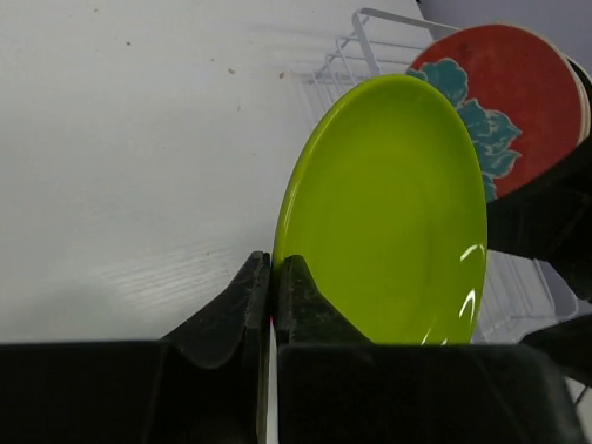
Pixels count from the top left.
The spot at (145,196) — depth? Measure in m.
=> 0.372 m
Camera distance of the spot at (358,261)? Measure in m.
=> 0.189 m
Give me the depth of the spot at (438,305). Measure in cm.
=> 23.0 cm
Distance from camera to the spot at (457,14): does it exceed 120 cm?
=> no
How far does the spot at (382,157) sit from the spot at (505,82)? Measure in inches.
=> 14.8 in
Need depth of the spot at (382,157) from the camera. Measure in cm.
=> 18.9 cm
